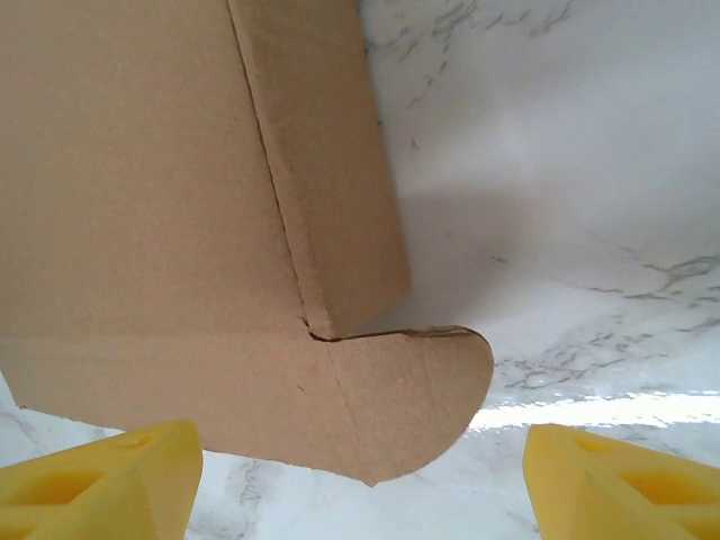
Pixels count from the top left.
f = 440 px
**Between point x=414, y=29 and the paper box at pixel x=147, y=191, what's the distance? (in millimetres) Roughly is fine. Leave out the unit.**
97

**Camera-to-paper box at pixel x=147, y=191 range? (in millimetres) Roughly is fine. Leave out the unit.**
138

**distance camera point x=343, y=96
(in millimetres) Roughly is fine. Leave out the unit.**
130

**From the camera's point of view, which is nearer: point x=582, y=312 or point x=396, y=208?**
point x=582, y=312

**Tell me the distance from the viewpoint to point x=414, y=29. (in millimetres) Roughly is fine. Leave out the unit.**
134

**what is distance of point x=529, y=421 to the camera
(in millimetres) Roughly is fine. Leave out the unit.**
146

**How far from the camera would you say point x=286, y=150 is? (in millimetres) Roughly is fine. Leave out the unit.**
109

